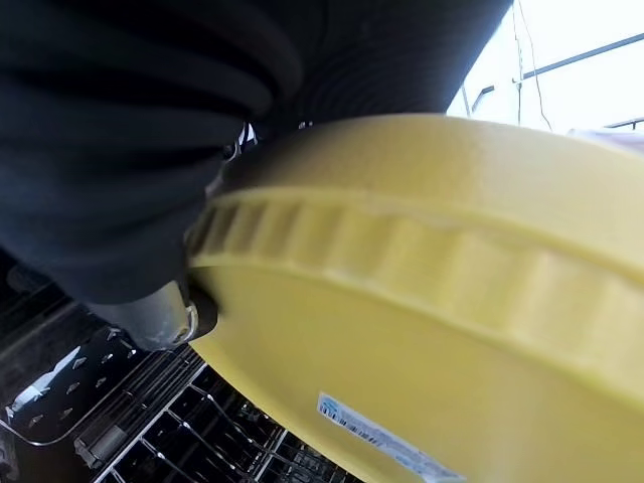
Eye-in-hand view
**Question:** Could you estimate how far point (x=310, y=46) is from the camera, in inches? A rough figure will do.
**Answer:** 2 in

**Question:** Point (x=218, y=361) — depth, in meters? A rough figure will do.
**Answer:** 0.17 m

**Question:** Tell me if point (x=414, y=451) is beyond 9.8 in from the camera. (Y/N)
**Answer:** N

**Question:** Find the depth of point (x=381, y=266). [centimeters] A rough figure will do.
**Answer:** 6 cm

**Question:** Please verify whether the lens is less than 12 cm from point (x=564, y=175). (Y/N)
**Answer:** Y

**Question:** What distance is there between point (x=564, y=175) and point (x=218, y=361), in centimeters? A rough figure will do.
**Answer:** 17 cm

